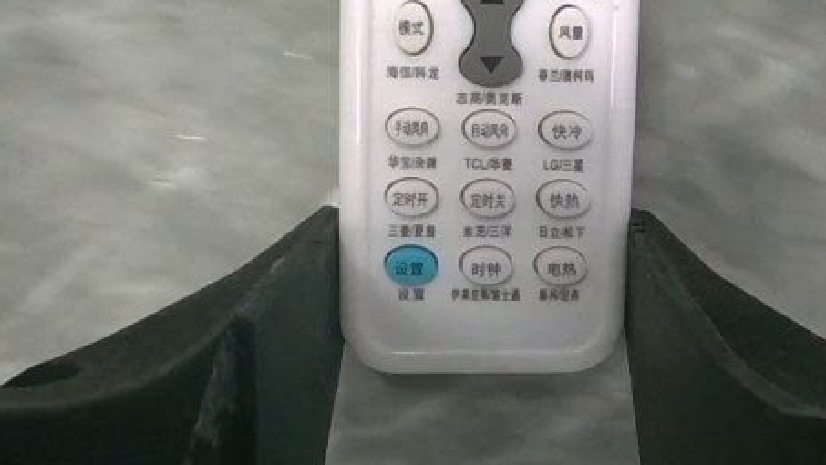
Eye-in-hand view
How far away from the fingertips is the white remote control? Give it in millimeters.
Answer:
Around 41 millimeters, I'd say.
